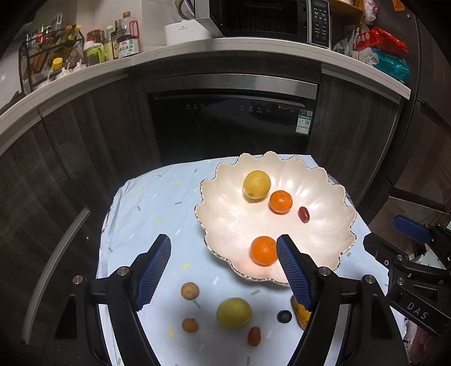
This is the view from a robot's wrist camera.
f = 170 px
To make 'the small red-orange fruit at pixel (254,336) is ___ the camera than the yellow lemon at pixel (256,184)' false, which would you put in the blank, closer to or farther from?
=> Farther from.
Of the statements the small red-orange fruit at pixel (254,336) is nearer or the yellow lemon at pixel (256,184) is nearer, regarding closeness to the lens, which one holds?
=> The small red-orange fruit is nearer.
